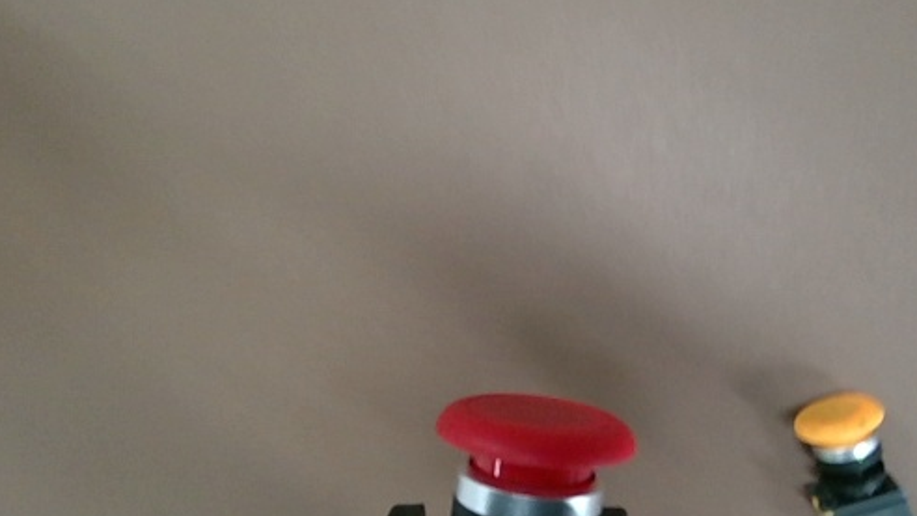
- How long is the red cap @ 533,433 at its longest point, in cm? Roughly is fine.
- ~4 centimetres.
